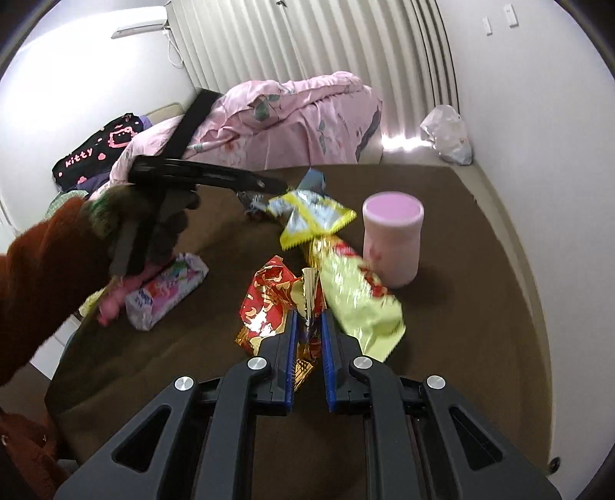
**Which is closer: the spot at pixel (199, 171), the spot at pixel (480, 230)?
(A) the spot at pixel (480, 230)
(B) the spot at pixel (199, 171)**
B

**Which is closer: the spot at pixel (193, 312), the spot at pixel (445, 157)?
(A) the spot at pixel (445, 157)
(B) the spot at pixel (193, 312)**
B

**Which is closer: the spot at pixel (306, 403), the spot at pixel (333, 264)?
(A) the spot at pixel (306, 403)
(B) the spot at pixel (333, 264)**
A

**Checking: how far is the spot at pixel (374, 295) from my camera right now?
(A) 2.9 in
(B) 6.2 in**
B

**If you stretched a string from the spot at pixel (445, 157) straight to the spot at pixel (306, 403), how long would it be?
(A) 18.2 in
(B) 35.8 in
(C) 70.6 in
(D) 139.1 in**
C

